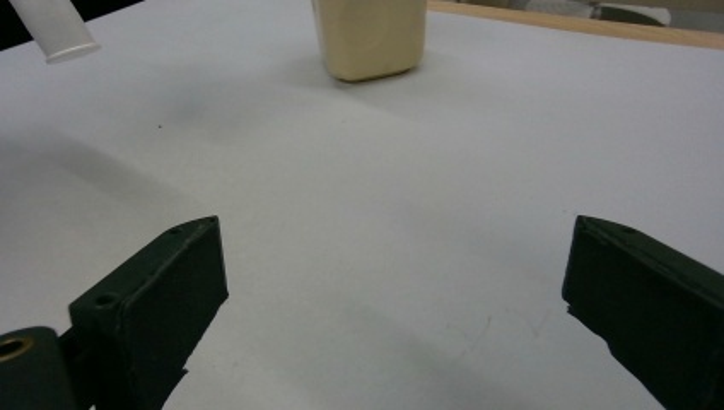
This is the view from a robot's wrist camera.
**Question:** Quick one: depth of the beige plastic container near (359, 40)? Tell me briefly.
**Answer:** From the viewpoint of this photo, the beige plastic container near (359, 40) is 274 millimeters away.

